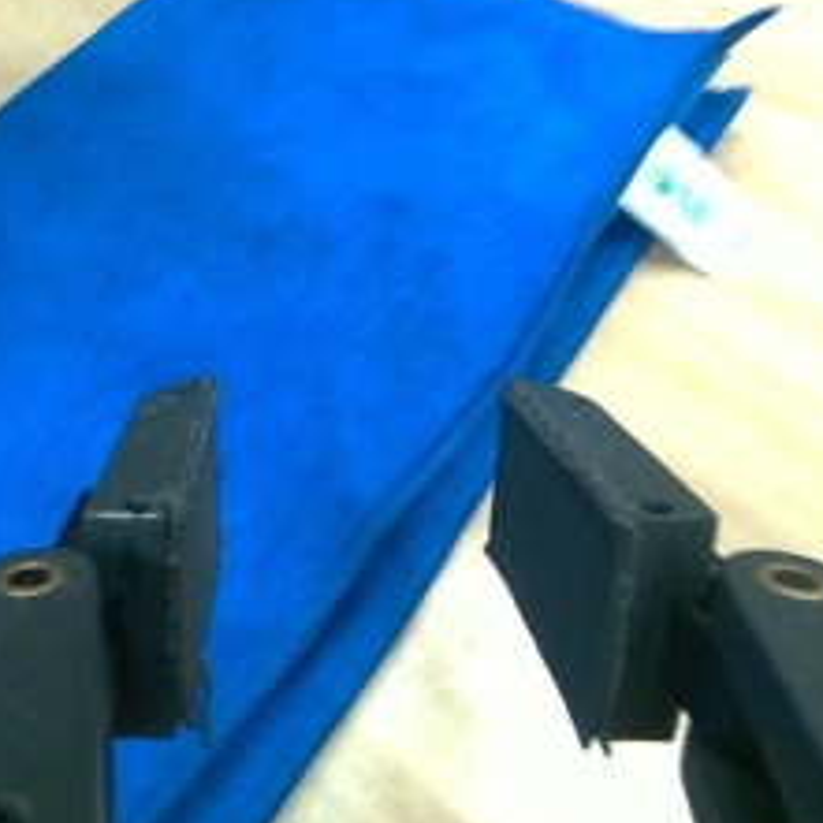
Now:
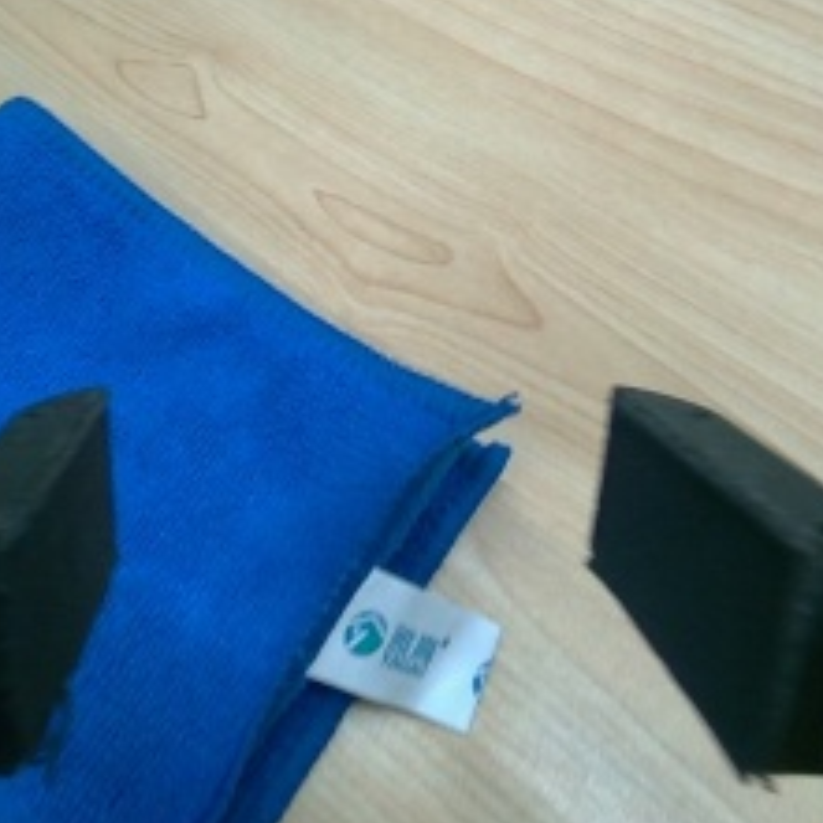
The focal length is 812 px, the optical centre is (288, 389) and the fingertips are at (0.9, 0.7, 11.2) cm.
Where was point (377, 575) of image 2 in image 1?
[671, 132]
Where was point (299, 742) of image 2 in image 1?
[605, 273]
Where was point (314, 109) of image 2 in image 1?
out of view
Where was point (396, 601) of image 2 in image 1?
[683, 161]
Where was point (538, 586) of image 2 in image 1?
[777, 193]
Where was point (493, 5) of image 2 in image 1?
out of view
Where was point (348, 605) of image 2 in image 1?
[649, 156]
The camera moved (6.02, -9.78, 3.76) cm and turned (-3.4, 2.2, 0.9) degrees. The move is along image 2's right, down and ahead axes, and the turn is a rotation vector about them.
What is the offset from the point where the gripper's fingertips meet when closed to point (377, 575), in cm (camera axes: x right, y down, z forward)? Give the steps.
Same point in image 1: (671, 132)
Lens distortion: small
Corrected for the turn = (671, 132) rotated by (3.4, -2.2, -0.9) degrees = (637, 77)
Disparity in y = 77 - 575 = -498 px
Pixels from centre = 77 - 389 = -312 px
Depth = (focal length * move down - pixels from centre * move ahead) / disparity = (812 * (-9.78) - (-312) * 3.76) / (-498) = (-7941.36 - (-1173.12)) / (-498) = -6768.24 / (-498) = 13.6 cm
Right of the camera = (x - centre x) * depth / focal length = (377 - 288) * 13.6 / 812 = 1.5 cm
Down from the camera = (y - centre y) * depth / focal length = (575 - 389) * 13.6 / 812 = 3.1 cm
Offset = (right, down, depth) - fingertips = (1.5, 3.1, 13.6) - (0.9, 0.7, 11.2) = (0.6, 2.4, 2.4) cm
If I closed now, would that point be between the fingertips? no
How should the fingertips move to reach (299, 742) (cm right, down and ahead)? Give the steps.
Same point in image 1: (605, 273)
Lens distortion: small
Corrected for the turn = (605, 273) rotated by (3.4, -2.2, -0.9) degrees = (570, 221)
Disparity in y = 221 - 742 = -521 px
Pixels from centre = 221 - 389 = -168 px
Depth = (focal length * move down - pixels from centre * move ahead) / disparity = (812 * (-9.78) - (-168) * 3.76) / (-521) = (-7941.36 - (-631.68)) / (-521) = -7309.68 / (-521) = 14.0 cm
Right of the camera = (x - centre x) * depth / focal length = (299 - 288) * 14.0 / 812 = 0.2 cm
Down from the camera = (y - centre y) * depth / focal length = (742 - 389) * 14.0 / 812 = 6.1 cm
Offset = (right, down, depth) - fingertips = (0.2, 6.1, 14.0) - (0.9, 0.7, 11.2) = (-0.7, 5.4, 2.8) cm
If I closed now, would that point be between the fingertips? no
